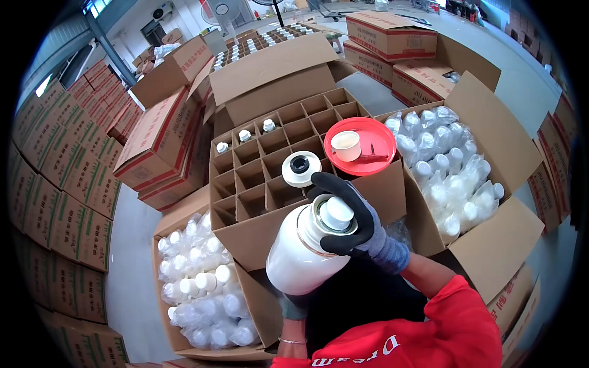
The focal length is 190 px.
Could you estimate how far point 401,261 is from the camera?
23.4 cm

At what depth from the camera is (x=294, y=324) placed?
0.333m

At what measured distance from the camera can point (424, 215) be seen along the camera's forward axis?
0.588 metres

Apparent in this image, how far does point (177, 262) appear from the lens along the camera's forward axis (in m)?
0.742

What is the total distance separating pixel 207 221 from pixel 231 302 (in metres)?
0.373

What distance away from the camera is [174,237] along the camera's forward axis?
80.5cm

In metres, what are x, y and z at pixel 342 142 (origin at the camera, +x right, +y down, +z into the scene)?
(0.142, -0.122, 0.543)

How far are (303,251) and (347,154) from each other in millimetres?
369

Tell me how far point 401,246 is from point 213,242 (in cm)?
71.7

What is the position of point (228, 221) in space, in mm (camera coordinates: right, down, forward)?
(-276, 159, 734)

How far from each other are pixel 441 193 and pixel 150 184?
1.568 meters

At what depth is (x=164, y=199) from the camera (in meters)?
1.110

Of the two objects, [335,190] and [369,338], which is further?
[369,338]

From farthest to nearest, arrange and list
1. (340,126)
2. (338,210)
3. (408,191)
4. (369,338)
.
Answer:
(408,191) > (340,126) > (369,338) > (338,210)

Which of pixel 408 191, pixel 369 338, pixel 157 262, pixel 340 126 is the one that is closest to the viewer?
pixel 369 338

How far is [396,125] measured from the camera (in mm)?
771

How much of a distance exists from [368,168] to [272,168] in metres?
0.345

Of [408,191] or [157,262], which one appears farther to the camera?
[157,262]

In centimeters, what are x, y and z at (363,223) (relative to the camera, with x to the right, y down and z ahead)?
(8.8, 5.2, 22.9)

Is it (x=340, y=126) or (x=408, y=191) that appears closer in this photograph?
(x=340, y=126)

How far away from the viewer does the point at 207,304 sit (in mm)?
606

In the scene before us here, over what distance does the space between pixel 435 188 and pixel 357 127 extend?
0.378 metres

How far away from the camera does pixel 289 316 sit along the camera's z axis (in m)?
0.341
